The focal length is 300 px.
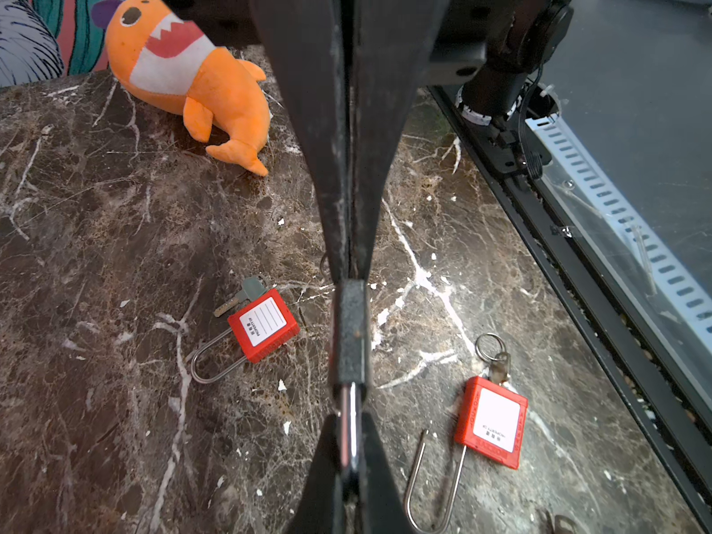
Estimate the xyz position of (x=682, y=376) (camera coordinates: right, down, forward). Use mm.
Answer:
(264, 83, 250)

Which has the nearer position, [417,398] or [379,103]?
[379,103]

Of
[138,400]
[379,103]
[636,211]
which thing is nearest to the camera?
[379,103]

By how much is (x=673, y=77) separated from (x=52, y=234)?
78.5cm

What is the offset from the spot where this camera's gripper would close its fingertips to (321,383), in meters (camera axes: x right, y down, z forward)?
(-0.025, 0.040, 0.148)

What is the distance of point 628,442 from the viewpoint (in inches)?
9.08

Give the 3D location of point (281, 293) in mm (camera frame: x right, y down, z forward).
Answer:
(-69, 23, 276)

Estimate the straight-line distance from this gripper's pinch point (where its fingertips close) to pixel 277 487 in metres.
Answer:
0.162

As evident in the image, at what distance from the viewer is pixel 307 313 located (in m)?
0.268

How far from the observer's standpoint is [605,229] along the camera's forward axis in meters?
0.306

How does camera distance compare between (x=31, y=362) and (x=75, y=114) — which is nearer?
(x=31, y=362)

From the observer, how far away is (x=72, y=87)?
1.299 ft

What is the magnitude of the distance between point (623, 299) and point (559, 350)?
84 mm

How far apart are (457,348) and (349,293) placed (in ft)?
0.661

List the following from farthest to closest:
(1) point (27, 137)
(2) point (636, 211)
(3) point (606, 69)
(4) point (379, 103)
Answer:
(3) point (606, 69) → (1) point (27, 137) → (2) point (636, 211) → (4) point (379, 103)

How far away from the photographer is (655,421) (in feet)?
0.789

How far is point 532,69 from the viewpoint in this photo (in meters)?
0.298

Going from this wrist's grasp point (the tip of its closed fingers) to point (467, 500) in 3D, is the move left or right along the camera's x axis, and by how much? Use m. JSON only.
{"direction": "right", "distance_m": 0.080}

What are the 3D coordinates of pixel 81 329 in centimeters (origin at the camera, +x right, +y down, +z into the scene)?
(-24.1, 5.1, 25.9)

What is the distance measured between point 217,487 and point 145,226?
0.780ft

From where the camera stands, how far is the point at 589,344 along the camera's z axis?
26.2 cm

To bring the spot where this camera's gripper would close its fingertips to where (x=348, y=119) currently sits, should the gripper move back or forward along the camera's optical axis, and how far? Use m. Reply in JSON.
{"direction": "back", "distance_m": 0.022}

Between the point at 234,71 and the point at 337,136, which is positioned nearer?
the point at 337,136

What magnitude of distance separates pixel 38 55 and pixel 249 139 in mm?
425

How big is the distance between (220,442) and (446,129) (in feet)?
1.253

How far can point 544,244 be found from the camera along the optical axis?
30.4 centimetres

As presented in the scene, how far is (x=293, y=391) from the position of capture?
0.241m
